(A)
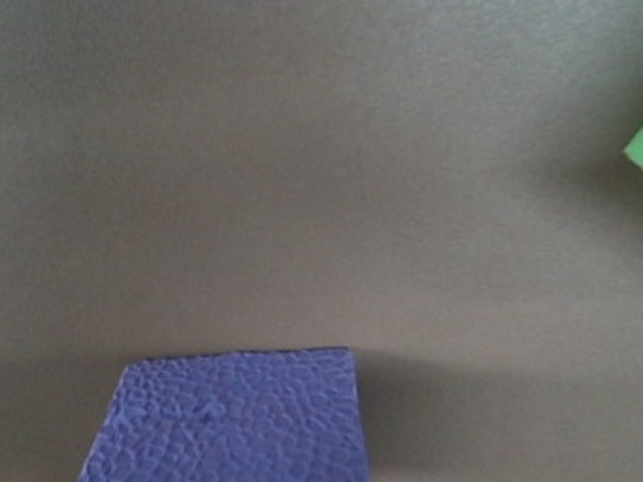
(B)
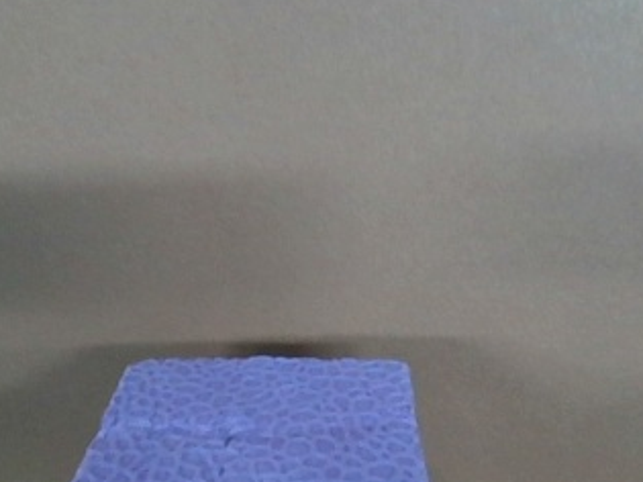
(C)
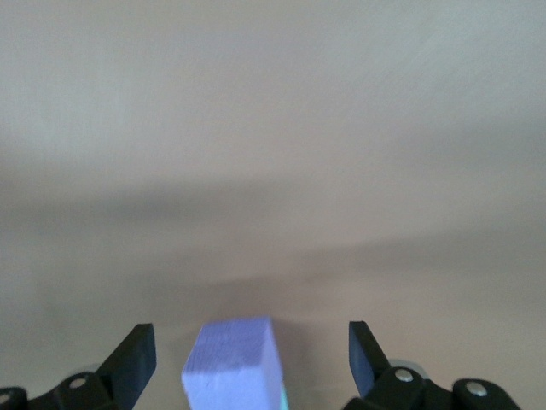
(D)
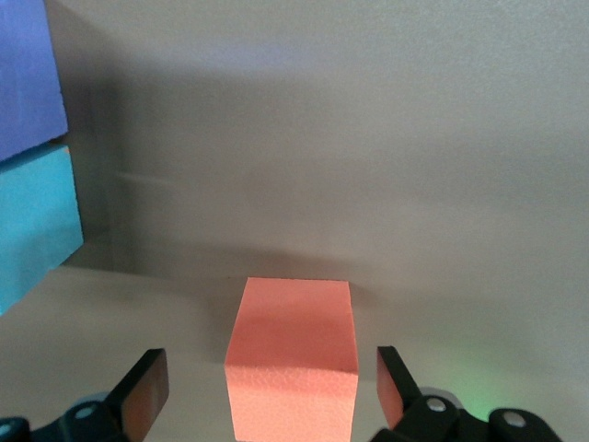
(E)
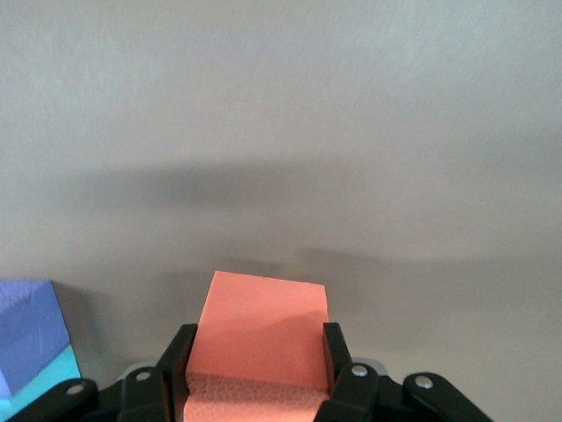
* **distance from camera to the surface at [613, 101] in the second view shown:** 0.180 metres.
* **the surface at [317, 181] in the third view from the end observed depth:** 0.244 metres.
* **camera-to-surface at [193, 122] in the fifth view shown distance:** 0.224 metres.
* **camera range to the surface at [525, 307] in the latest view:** 0.234 metres.
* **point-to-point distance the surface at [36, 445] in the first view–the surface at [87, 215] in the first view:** 0.069 metres.
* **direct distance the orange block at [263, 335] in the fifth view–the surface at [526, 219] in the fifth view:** 0.188 metres.
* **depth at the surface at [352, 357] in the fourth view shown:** 0.154 metres.
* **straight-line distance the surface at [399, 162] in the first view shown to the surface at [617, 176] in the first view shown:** 0.048 metres.
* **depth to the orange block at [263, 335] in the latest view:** 0.139 metres.
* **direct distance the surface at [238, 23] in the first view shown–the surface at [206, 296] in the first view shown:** 0.064 metres.
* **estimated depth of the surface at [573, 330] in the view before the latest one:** 0.210 metres.
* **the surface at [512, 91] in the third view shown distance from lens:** 0.220 metres.
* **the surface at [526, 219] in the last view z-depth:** 0.217 metres.
